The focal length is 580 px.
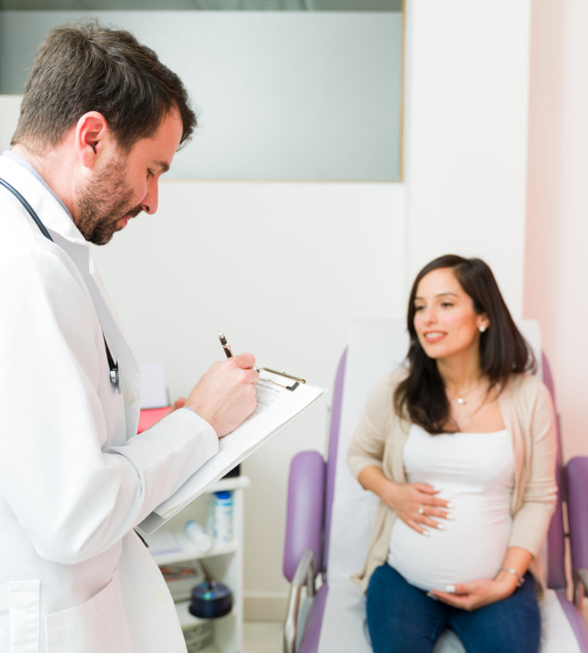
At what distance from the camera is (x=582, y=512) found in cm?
127

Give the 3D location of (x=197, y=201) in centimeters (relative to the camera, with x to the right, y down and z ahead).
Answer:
(-32, -41, 193)

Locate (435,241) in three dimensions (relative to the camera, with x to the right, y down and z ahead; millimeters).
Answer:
(419, -251, 1724)

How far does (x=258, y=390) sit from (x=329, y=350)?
1.10 meters

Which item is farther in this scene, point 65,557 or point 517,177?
point 517,177

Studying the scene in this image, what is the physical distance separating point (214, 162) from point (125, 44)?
1.24m

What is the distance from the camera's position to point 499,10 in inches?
64.1

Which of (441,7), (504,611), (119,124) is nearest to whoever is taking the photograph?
(119,124)

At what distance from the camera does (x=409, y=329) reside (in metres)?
1.45

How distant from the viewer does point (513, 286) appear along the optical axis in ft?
5.61

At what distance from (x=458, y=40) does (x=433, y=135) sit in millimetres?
267

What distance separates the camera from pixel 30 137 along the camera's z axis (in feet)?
2.32

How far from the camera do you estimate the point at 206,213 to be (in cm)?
194

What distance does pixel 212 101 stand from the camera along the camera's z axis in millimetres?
1916

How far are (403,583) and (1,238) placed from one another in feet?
3.43

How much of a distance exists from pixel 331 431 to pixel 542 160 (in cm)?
108

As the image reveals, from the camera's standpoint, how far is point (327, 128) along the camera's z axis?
75.4 inches

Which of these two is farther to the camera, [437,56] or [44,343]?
[437,56]

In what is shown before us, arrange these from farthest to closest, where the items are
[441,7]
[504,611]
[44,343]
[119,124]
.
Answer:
[441,7] → [504,611] → [119,124] → [44,343]

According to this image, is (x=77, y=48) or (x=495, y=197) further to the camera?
(x=495, y=197)

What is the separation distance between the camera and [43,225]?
0.67 m

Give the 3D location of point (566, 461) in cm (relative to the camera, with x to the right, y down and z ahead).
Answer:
(87, 43, 185)

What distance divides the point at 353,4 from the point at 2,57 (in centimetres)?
116
